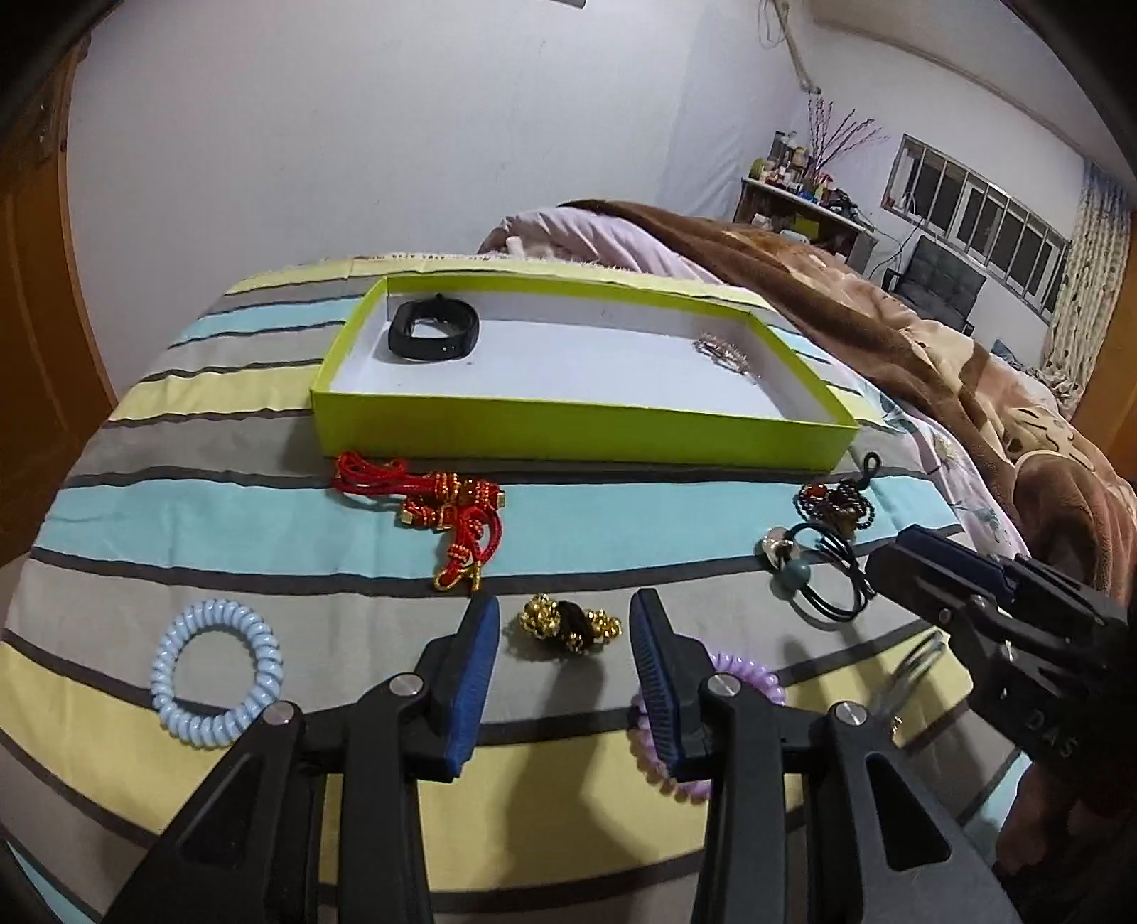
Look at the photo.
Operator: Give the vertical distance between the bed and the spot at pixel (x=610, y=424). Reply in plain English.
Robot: It's 0.9 in up.
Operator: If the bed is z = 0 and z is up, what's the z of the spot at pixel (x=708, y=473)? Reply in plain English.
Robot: It's 0.0 in up.
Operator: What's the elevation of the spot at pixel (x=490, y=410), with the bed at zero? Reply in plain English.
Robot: Its height is 1.1 in.
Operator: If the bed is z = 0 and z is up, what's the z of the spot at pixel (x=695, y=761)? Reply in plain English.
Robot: It's 2.2 in up.
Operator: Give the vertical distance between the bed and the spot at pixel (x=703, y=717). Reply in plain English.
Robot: Its height is 2.1 in.
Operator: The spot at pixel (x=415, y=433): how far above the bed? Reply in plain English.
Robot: It's 0.7 in up.
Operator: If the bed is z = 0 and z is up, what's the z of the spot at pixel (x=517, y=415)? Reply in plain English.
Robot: It's 1.1 in up.
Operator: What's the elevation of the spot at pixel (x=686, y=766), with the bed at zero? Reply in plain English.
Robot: Its height is 2.2 in.
